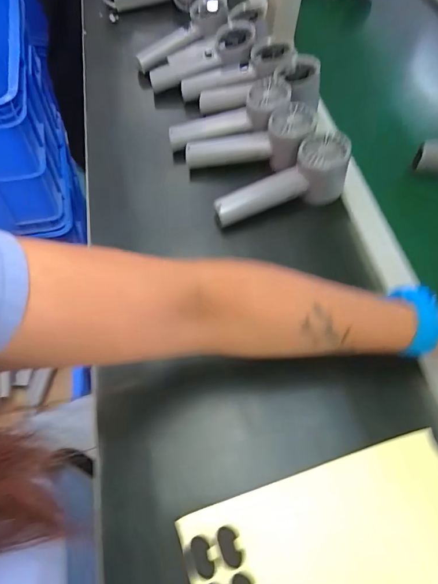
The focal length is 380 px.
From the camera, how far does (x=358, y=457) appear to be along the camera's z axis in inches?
12.26

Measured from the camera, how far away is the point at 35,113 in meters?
0.884

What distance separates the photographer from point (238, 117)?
50.5cm

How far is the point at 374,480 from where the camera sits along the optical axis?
30.3 centimetres

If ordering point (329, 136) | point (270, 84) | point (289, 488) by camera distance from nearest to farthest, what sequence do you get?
1. point (289, 488)
2. point (329, 136)
3. point (270, 84)

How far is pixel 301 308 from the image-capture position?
27.6 cm

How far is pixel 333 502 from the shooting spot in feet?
0.964

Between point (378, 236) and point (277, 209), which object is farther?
point (378, 236)

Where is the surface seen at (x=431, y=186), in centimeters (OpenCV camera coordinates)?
(26.9, -13.2, 49.8)

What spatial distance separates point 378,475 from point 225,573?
0.142m

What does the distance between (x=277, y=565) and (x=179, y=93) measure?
59.6 cm

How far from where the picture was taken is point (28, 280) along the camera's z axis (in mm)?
187

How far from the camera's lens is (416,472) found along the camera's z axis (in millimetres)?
305

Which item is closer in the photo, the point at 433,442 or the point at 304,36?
the point at 433,442

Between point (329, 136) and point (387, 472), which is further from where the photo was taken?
point (329, 136)

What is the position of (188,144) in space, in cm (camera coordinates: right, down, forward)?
(-3.9, -18.7, 49.1)

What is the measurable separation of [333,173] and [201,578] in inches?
15.95

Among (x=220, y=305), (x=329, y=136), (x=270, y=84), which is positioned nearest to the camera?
(x=220, y=305)

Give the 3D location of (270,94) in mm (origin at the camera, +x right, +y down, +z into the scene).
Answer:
(62, -243, 484)

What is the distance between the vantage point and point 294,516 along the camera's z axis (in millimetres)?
293

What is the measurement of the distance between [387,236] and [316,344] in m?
0.290

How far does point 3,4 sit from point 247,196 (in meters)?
0.932

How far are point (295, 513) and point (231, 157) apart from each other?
0.398m
